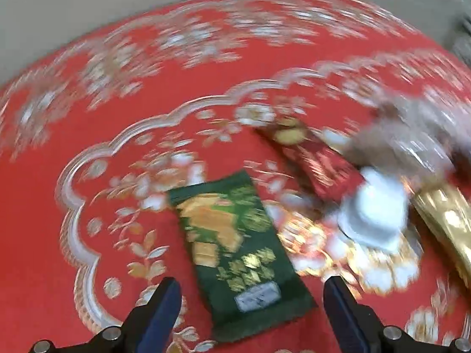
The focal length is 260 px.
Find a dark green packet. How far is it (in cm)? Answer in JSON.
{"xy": [251, 287], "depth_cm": 12.7}
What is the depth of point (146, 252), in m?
0.145
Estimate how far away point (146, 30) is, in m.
0.286
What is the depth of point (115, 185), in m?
0.166
